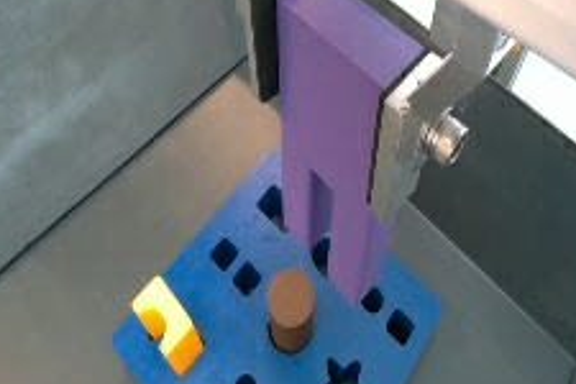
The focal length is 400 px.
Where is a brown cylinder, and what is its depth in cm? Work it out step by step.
Location: (290, 300)
Opposite edges: (270, 311), (311, 311)
Span in the image = 311 − 270 = 41 px
True span ≈ 3.4 cm
Distance = focal length × true span / span in the image = 400 × 3.4 / 41 = 33.2 cm
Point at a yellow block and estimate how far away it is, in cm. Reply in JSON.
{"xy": [157, 305], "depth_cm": 33.2}
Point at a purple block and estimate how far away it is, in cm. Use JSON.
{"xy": [336, 57], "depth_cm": 12.2}
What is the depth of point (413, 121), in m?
0.109
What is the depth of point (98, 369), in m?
0.407
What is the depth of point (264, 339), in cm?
37.5
